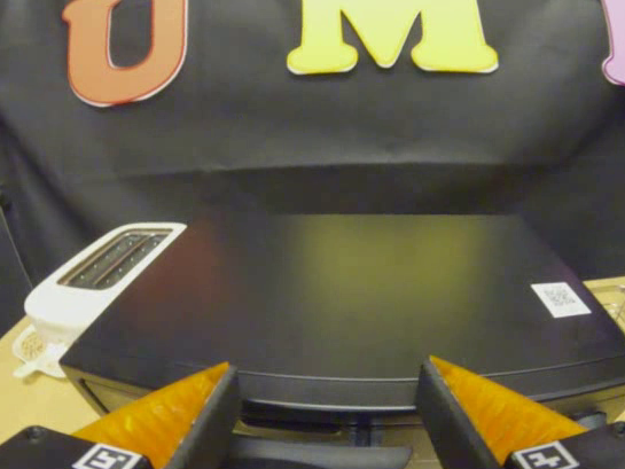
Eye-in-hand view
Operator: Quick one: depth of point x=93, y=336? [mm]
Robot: That's 183 millimeters.
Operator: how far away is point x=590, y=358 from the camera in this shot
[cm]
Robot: It's about 13.8 centimeters away.
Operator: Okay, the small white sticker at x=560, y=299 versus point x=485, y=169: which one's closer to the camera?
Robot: The closer one is the small white sticker at x=560, y=299.
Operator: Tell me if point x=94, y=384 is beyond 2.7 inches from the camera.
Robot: yes
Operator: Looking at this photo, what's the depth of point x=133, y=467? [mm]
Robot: 63 millimeters from the camera.
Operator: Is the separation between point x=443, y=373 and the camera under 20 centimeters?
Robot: yes
